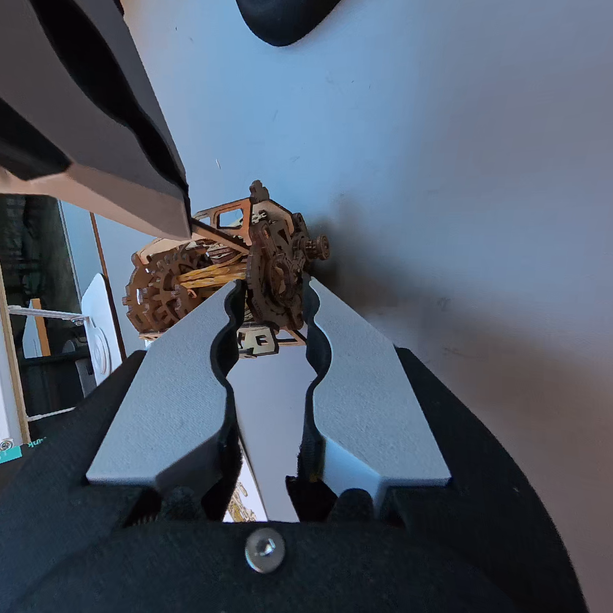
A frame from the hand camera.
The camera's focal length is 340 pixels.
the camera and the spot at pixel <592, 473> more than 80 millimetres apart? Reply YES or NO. YES.
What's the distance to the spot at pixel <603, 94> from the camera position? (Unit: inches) 4.4 inches.
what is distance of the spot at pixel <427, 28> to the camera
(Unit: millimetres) 142 millimetres.
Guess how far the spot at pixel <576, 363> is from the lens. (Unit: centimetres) 12.2 centimetres.
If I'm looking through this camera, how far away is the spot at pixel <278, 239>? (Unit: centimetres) 15.4 centimetres.
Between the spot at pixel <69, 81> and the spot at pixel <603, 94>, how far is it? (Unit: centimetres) 14.6 centimetres.
